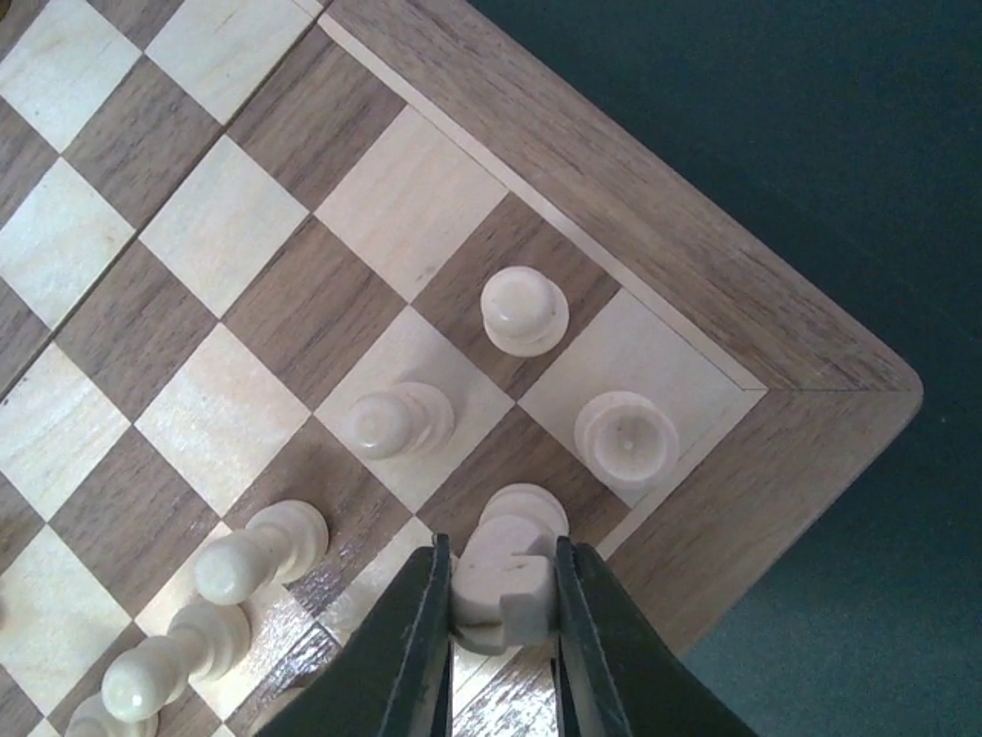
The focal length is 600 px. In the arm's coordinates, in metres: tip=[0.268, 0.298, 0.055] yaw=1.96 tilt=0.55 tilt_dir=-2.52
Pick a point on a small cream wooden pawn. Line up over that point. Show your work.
Small cream wooden pawn: pixel (209, 637)
Where the gripper would land: (502, 579)
Error right in the picture ≈ -0.059 m
Error up in the picture ≈ -0.017 m
Picture right, in the arm's axes = (cos(yaw), sin(yaw)) = (cos(1.96), sin(1.96)) = (-0.379, 0.925)
Picture up, in the arm's axes = (-sin(yaw), cos(yaw)) = (-0.925, -0.379)
Move = error right · picture right + error up · picture up = -0.059 · (-0.379, 0.925) + (-0.017) · (-0.925, -0.379) = (0.038, -0.048) m
Goal = tip + move = (0.268, 0.298) + (0.038, -0.048) = (0.306, 0.250) m
Distance to move = √(0.038² + (-0.048)²) = 0.061 m
Lined up before the move (within 0.02 m)? 0.061 ≥ 0.02, so no
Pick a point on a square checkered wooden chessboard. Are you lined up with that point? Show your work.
Square checkered wooden chessboard: pixel (253, 237)
Where the gripper would land: (502, 579)
Error right in the picture ≈ -0.056 m
Error up in the picture ≈ 0.064 m
Picture right, in the arm's axes = (cos(yaw), sin(yaw)) = (cos(1.96), sin(1.96)) = (-0.379, 0.925)
Picture up, in the arm's axes = (-sin(yaw), cos(yaw)) = (-0.925, -0.379)
Move = error right · picture right + error up · picture up = -0.056 · (-0.379, 0.925) + 0.064 · (-0.925, -0.379) = (-0.038, -0.076) m
Goal = tip + move = (0.268, 0.298) + (-0.038, -0.076) = (0.230, 0.222) m
Distance to move = √((-0.038)² + (-0.076)²) = 0.085 m
Lined up (within 0.02 m)? 0.085 ≥ 0.02, so no
